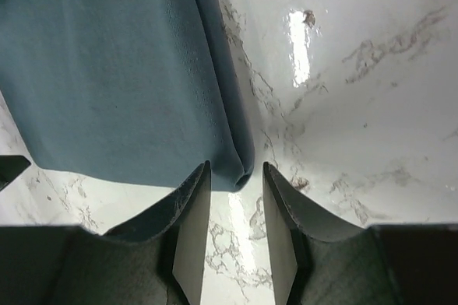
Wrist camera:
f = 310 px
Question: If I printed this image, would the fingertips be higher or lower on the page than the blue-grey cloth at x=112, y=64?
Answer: lower

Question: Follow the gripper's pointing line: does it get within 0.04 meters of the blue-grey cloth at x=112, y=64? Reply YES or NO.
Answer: NO

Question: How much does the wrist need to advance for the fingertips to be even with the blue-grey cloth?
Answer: 0.065 meters

